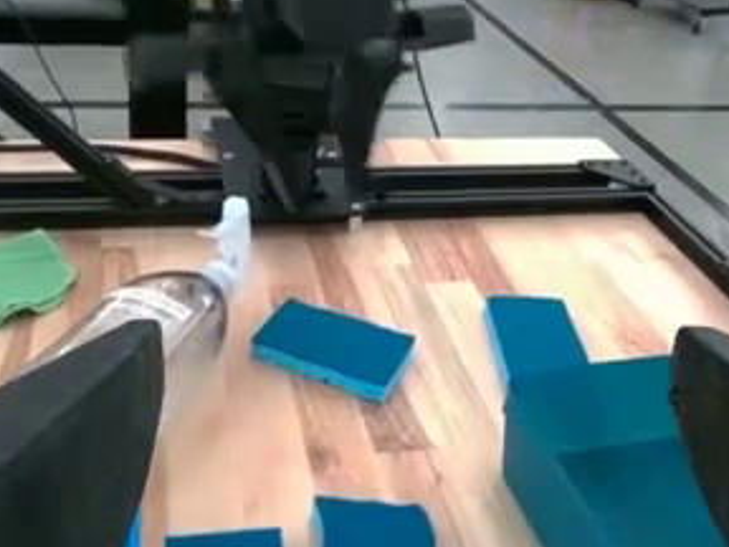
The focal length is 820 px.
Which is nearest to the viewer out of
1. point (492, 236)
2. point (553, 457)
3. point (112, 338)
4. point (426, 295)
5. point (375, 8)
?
point (112, 338)

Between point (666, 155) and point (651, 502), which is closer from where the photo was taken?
point (651, 502)

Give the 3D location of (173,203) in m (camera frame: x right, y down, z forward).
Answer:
(-0.173, -0.064, 0.743)

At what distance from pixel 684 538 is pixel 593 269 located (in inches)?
11.68

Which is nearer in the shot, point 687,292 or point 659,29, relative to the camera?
point 687,292

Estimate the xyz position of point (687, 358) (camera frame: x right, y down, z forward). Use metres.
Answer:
(0.041, 0.011, 0.106)

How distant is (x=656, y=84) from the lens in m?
3.893

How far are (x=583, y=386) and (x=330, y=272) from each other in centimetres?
25.4

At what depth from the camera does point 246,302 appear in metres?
0.660

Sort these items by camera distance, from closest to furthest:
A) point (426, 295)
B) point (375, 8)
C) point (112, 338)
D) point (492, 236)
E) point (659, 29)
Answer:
point (112, 338)
point (375, 8)
point (426, 295)
point (492, 236)
point (659, 29)

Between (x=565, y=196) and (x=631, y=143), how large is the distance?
8.555 feet

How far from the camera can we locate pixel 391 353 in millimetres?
610

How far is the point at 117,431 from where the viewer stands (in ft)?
0.298

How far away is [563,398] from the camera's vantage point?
0.530 m

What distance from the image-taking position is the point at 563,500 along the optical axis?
45.0 centimetres

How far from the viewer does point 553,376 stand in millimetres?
519

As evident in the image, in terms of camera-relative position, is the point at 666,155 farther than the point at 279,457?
Yes

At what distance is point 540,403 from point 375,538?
13.5cm

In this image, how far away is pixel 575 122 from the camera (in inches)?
132.27

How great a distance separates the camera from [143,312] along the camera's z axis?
0.515 m

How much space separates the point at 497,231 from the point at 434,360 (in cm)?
21.7

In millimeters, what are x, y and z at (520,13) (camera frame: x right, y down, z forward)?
(900, -1502, 4694)

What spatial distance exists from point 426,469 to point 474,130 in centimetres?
275.6
